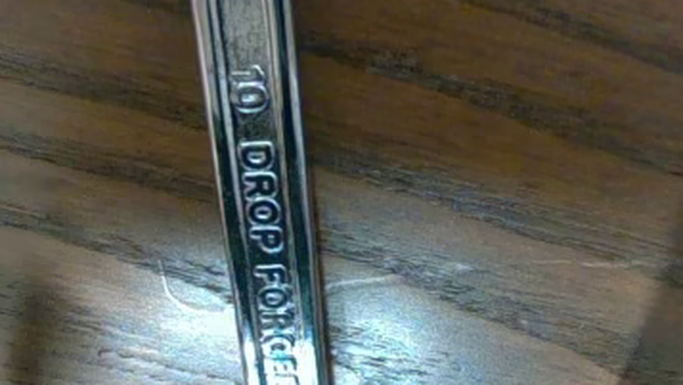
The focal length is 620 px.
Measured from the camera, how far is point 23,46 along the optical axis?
70 mm

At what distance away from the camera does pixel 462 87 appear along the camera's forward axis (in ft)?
0.236

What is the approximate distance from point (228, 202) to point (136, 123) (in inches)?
0.57

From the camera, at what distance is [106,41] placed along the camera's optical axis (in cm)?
7.0

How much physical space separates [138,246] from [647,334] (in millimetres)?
71

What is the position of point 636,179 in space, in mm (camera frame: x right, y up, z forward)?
(35, 1, 77)

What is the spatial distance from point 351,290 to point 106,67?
0.042m

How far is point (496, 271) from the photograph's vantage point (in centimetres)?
8.3

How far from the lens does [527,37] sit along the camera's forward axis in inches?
2.74

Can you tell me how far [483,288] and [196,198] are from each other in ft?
0.130

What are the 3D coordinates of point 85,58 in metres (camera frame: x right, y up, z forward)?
(-0.030, 0.015, 0.071)

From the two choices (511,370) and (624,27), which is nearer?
(624,27)

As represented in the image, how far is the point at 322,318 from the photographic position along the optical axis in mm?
86

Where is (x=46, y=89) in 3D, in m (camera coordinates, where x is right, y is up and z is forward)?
(-0.035, 0.012, 0.072)

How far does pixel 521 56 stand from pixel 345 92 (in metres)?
0.020

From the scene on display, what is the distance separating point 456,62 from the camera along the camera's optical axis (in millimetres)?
71

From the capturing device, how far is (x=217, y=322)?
87 mm

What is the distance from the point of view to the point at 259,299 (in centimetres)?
7.9
